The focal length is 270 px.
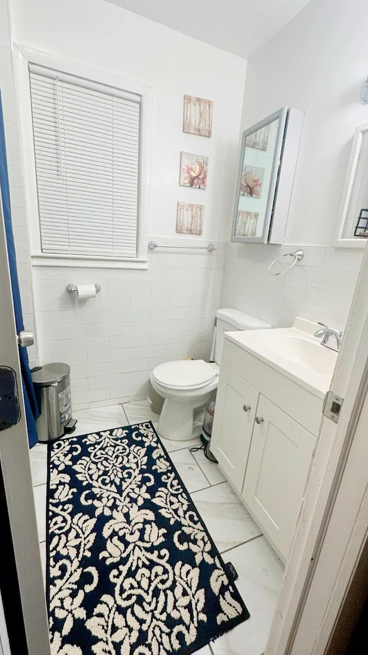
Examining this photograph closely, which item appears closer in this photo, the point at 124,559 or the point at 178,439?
the point at 124,559

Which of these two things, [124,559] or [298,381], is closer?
[298,381]

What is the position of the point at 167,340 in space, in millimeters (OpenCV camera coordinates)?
(-138, 106, 2216)

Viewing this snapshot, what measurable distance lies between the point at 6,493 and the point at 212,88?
236cm

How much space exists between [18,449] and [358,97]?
5.80 ft

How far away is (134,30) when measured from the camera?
1549 millimetres

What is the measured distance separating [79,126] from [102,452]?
78.0 inches

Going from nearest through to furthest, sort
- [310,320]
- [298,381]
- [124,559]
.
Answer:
[298,381] → [124,559] → [310,320]

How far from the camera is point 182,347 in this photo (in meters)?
2.29

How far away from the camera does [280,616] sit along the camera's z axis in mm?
714

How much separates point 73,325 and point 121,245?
647 mm

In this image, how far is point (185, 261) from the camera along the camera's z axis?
6.79ft

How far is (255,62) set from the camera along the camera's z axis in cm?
176

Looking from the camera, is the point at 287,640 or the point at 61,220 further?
the point at 61,220

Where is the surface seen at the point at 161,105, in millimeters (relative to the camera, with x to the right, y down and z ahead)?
(-146, -1425, 1713)

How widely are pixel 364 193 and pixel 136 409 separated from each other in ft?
6.44

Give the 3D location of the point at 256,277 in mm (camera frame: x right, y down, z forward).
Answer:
(499, -344, 1860)

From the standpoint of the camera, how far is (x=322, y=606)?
572 mm

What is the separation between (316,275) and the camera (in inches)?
56.3

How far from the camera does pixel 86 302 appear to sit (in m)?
1.88

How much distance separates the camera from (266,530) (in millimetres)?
1155

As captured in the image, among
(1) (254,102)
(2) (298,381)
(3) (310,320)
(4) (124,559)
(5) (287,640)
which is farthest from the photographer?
(1) (254,102)

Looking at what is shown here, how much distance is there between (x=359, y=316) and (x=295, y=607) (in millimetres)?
706
